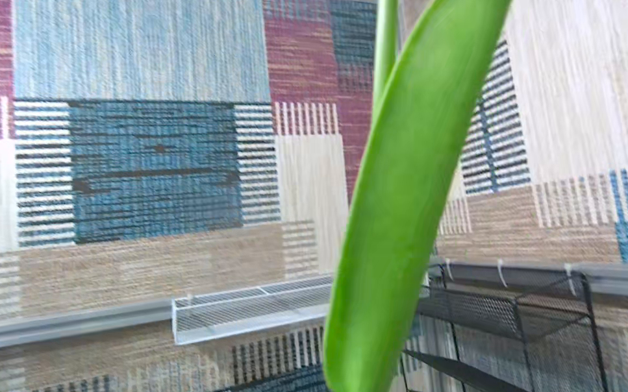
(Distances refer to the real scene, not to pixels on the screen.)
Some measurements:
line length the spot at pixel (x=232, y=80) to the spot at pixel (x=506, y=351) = 66.4cm.
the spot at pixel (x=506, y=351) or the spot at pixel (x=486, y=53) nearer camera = The spot at pixel (x=486, y=53).
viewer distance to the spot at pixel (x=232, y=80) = 83.1cm.
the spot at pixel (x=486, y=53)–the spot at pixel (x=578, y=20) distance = 58.5cm.
